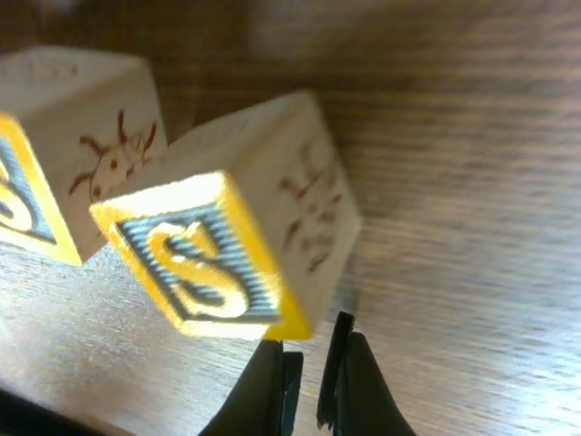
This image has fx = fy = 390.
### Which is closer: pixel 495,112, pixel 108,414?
Pixel 495,112

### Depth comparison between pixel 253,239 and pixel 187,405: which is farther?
Pixel 187,405

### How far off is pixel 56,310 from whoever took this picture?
0.177 meters

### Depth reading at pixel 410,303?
0.092 meters

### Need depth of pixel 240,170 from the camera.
0.052 meters

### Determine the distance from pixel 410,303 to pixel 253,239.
0.052 meters

